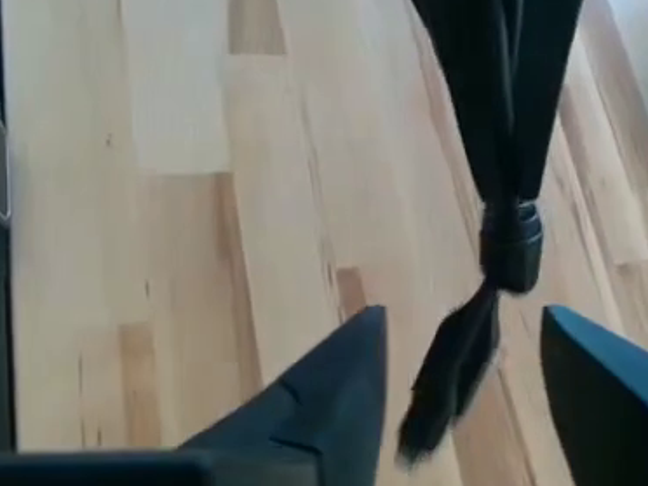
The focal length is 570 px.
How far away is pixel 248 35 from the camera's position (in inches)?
12.45

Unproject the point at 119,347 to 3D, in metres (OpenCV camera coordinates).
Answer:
(-0.084, 0.044, 0.255)

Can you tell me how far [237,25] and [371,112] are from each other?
0.086 m

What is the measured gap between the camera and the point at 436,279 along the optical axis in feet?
0.989

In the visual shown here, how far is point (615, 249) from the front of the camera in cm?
34.1

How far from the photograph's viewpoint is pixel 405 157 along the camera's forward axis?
320mm

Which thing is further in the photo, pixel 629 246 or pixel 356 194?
pixel 629 246

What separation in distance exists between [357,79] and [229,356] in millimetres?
171

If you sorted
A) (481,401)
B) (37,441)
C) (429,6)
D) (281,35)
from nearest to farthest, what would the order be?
(429,6) < (37,441) < (481,401) < (281,35)

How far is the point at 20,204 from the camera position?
263mm

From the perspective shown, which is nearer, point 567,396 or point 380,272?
point 567,396

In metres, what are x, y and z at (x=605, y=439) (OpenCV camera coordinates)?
(0.039, 0.027, 0.073)

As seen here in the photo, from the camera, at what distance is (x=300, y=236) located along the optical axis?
0.290 metres

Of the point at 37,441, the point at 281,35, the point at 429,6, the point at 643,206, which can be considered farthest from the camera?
the point at 643,206

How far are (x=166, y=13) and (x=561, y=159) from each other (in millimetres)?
250

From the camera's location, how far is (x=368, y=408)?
83mm

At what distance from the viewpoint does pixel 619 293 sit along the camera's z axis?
1.086 feet

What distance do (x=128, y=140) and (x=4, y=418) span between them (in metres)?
0.127

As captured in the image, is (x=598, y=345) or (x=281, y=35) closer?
(x=598, y=345)

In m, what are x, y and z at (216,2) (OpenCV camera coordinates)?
(-0.057, -0.132, 0.317)

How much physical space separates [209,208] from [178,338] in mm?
63

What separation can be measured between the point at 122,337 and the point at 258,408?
204 millimetres

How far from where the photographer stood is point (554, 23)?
0.096 metres
